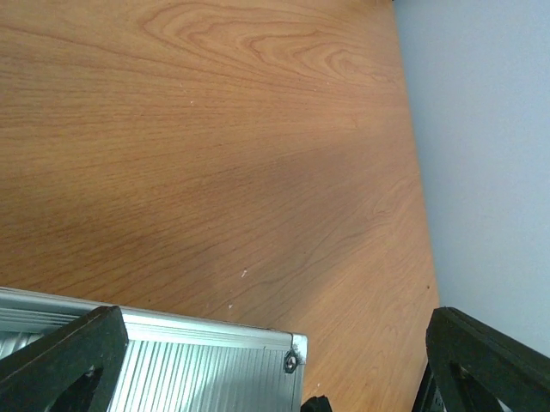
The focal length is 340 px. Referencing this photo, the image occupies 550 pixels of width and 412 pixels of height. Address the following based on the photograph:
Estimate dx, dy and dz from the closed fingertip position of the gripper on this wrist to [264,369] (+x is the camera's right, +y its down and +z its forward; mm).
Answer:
(-4, 30, 39)

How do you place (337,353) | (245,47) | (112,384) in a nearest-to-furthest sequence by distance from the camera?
(112,384)
(245,47)
(337,353)

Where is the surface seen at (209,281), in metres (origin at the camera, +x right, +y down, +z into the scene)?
(-0.036, 0.042, 0.192)

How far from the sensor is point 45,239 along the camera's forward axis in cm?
12.7

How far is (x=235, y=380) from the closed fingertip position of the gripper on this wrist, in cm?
4.4

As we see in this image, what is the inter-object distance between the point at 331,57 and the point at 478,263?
54.5 centimetres

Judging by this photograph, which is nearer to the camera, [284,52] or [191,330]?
[191,330]

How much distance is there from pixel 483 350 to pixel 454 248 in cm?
69.9

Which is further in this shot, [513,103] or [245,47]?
[513,103]

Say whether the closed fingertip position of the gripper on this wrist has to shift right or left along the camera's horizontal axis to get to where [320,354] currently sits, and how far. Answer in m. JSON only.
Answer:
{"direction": "right", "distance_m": 0.041}

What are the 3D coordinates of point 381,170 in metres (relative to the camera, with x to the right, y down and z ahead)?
(0.142, -0.049, 0.437)

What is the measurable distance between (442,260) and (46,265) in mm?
735

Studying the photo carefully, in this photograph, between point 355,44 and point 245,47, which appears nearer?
point 245,47

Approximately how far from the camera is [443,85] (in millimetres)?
627

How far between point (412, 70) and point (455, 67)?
76 mm

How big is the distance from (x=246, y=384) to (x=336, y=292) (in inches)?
7.89

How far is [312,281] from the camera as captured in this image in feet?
0.922

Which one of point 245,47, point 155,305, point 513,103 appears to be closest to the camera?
point 155,305

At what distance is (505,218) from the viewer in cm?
61.7

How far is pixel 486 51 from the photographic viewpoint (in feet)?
1.900

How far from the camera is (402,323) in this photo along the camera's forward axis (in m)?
0.474

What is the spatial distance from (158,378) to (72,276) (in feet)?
0.193

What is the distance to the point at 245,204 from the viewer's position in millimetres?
220

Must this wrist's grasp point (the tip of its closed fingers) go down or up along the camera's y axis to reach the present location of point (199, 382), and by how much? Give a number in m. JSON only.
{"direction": "down", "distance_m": 0.026}

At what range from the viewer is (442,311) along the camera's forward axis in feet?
0.291

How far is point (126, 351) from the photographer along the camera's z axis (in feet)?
0.335

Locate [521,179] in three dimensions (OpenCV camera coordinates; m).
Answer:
(0.443, -0.050, 0.591)
